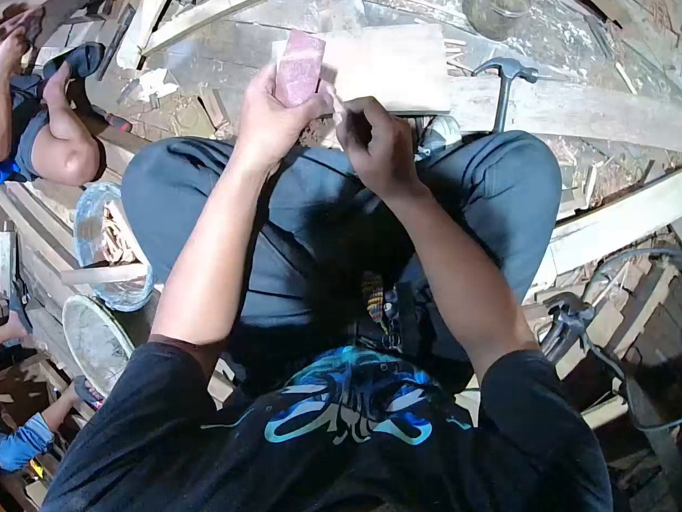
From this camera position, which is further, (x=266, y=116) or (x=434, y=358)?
(x=434, y=358)

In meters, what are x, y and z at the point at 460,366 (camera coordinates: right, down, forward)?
(0.179, 0.162, 0.450)

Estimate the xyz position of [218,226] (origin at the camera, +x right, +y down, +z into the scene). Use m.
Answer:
(-0.123, -0.029, 0.318)

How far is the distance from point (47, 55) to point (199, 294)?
5.001ft

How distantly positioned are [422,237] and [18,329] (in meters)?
1.896

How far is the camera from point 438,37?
0.408 m

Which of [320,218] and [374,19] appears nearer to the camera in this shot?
[320,218]

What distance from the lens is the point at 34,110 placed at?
2.002 ft

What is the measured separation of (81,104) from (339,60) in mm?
1007

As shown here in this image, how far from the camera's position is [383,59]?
436 millimetres

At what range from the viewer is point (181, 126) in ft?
2.376

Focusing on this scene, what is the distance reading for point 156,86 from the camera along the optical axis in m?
0.704

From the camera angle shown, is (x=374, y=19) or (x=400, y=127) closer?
(x=400, y=127)

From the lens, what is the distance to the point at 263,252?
0.413 meters

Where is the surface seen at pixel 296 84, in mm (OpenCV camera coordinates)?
(-41, -171, 299)

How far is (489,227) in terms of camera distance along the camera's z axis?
383 mm

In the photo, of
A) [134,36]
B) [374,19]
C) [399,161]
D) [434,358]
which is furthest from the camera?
[134,36]

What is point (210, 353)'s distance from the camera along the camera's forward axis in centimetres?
34.9

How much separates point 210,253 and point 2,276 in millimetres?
1928

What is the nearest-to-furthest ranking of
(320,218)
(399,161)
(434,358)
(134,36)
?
(399,161) → (434,358) → (320,218) → (134,36)

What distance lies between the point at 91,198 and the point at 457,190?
25.51 inches

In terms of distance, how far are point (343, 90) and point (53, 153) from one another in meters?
0.682

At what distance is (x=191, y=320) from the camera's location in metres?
0.324
